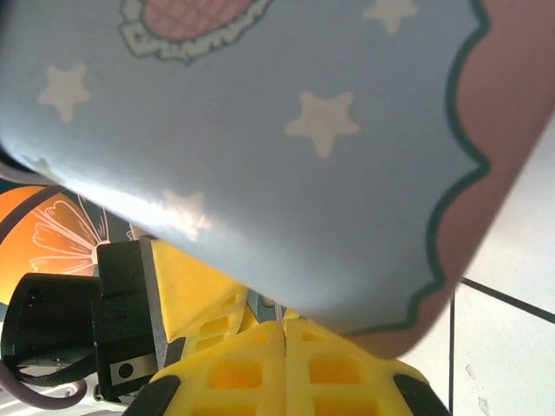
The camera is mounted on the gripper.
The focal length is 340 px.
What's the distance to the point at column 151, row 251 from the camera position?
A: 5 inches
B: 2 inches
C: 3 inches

A

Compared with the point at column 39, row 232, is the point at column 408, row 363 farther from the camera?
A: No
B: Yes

A

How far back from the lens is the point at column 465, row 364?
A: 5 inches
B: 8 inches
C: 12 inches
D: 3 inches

B

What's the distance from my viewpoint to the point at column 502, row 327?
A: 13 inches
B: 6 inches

B

